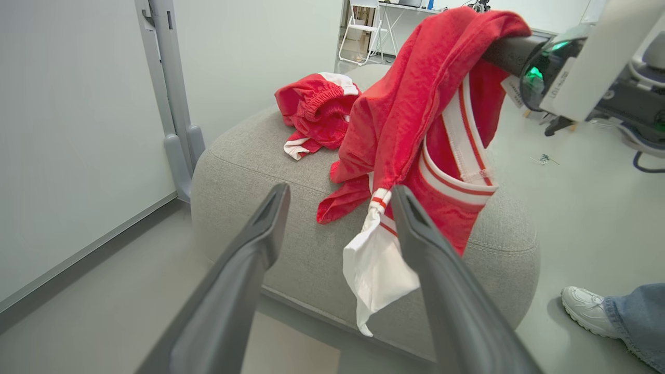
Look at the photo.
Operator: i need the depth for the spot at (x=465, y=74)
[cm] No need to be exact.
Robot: 17 centimetres
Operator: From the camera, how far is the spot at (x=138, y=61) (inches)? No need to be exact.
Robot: 19 inches
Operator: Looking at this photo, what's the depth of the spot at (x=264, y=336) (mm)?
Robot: 478 millimetres
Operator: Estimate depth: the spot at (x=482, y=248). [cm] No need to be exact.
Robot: 30 centimetres
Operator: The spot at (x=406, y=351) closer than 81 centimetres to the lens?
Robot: yes
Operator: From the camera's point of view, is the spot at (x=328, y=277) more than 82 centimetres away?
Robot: no
